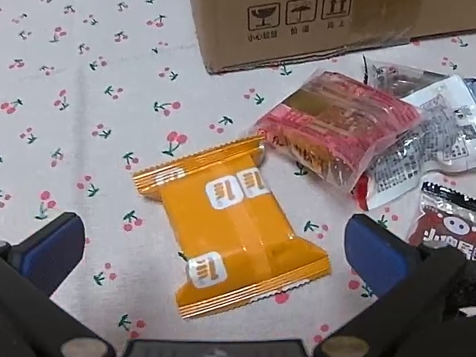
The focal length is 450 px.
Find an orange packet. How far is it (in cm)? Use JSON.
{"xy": [240, 220], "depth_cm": 20.0}
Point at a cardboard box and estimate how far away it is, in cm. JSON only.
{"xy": [350, 6], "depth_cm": 27.0}
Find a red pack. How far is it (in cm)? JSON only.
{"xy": [332, 127], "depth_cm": 21.7}
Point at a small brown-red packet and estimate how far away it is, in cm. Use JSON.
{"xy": [451, 225], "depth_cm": 20.9}
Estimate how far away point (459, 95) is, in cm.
24.5
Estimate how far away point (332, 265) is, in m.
0.209
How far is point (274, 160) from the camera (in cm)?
25.2
